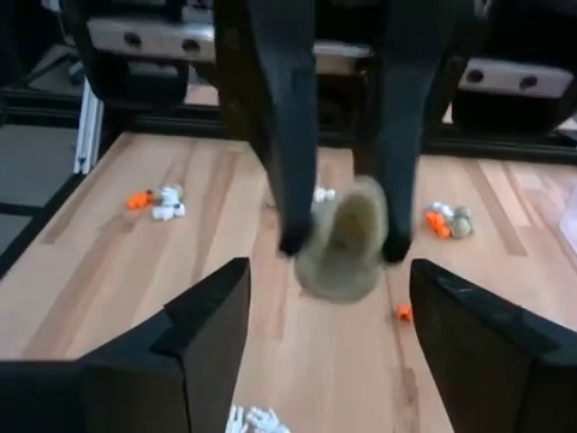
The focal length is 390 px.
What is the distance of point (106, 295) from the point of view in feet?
1.21

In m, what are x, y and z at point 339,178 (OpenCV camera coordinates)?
(0.070, -0.051, 0.524)

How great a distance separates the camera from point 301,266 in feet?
0.28

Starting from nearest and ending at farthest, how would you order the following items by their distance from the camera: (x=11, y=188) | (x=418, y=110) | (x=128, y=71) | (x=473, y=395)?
(x=473, y=395)
(x=418, y=110)
(x=128, y=71)
(x=11, y=188)

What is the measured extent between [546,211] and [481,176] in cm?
9.4

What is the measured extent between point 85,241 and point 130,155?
0.17 meters

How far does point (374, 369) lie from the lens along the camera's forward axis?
0.32 metres

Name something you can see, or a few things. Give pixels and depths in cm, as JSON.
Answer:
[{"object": "skull", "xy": [343, 250], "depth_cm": 8.4}]

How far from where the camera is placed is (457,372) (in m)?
0.08

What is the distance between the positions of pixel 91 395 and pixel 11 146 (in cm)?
243.5

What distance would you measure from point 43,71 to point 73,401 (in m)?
3.27

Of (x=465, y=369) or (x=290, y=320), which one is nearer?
(x=465, y=369)

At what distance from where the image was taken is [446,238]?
0.44 metres

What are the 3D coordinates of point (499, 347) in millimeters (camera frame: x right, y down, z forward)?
(37, 23, 66)

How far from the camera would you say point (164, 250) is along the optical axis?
0.41 meters

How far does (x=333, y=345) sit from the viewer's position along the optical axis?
33.5 centimetres

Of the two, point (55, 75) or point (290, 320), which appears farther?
point (55, 75)

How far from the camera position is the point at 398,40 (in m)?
0.10
